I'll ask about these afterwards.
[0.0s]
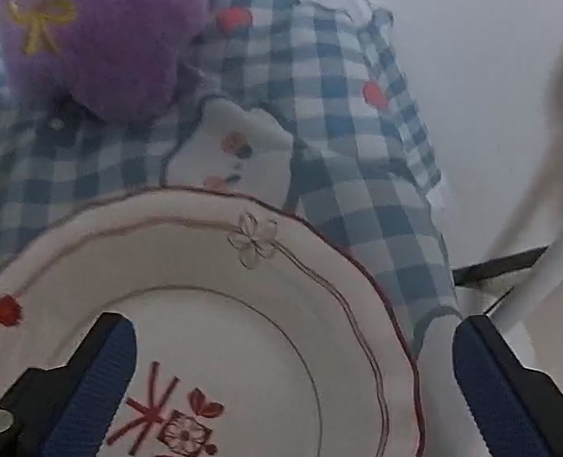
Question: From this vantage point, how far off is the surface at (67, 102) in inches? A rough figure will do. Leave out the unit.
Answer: 11

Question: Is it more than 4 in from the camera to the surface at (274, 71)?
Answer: Yes

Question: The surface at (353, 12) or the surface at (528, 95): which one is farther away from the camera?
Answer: surface at (528, 95)

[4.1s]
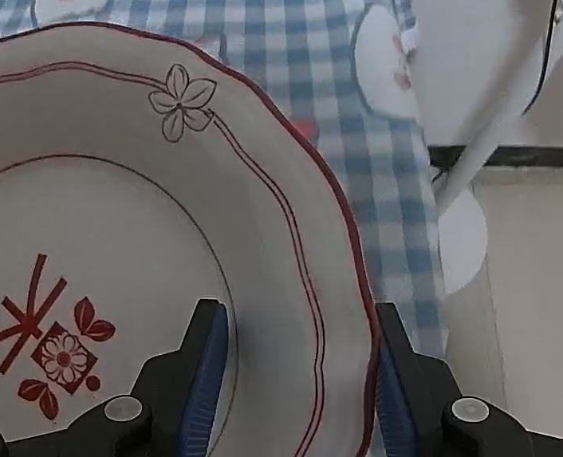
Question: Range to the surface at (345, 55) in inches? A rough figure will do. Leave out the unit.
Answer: 12

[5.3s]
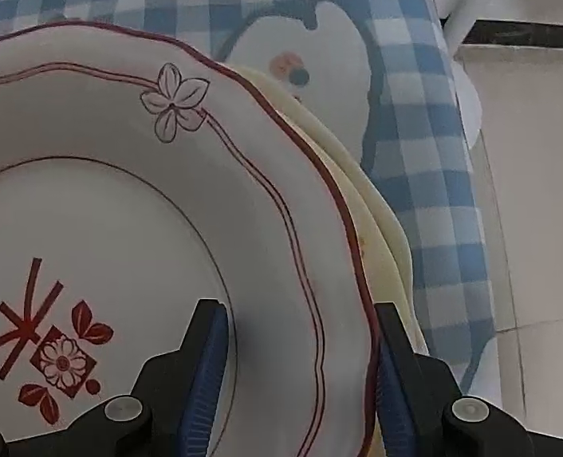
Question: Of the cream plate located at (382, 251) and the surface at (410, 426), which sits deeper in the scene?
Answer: cream plate located at (382, 251)

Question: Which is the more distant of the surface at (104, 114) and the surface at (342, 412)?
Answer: surface at (104, 114)

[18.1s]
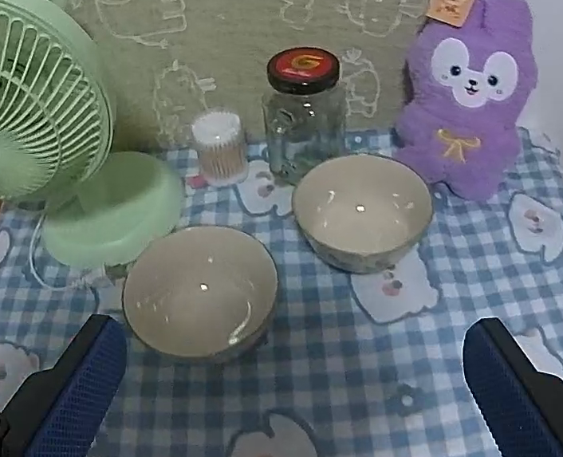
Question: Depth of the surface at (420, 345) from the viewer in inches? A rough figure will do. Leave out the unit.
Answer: 16

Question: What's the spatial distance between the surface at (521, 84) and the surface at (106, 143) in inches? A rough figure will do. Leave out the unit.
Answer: 15

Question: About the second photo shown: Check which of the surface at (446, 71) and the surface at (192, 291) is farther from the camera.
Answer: surface at (446, 71)

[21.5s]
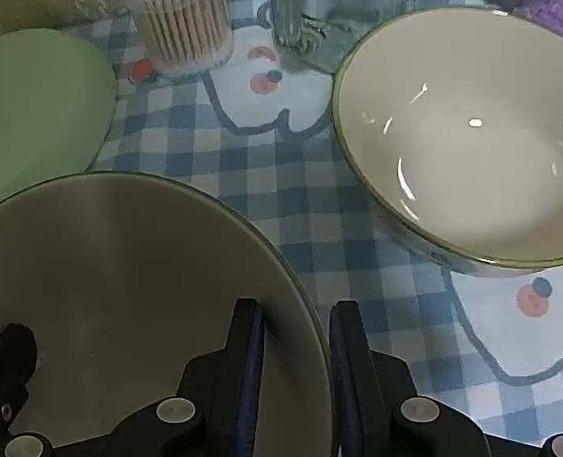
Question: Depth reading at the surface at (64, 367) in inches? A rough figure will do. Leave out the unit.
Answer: 6

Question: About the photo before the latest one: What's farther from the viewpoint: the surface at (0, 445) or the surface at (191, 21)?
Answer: surface at (191, 21)

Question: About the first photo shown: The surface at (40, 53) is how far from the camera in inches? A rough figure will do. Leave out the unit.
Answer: 9

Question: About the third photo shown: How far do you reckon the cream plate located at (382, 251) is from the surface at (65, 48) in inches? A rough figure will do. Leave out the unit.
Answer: 4

